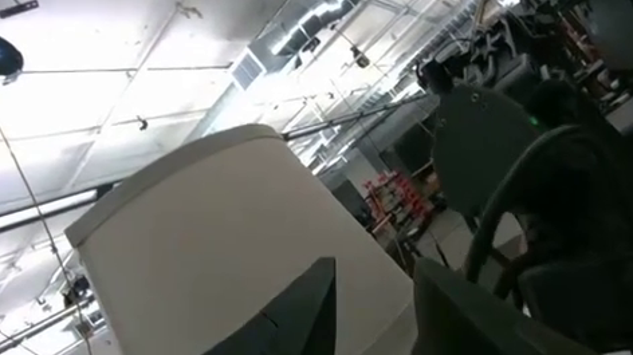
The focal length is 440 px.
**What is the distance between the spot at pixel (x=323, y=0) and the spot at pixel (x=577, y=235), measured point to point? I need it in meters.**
3.879 m

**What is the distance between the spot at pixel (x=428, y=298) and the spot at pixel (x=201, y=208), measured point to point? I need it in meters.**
0.236 m

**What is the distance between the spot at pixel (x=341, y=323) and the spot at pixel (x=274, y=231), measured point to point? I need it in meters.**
0.079 m

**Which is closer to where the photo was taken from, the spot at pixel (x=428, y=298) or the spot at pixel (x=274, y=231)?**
The spot at pixel (x=428, y=298)

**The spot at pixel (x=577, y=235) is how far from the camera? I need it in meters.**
0.243 m

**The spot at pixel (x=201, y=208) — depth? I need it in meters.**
0.302 m

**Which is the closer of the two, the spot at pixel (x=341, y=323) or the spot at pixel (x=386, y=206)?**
The spot at pixel (x=341, y=323)

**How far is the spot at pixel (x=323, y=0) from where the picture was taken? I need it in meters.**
3.800 m

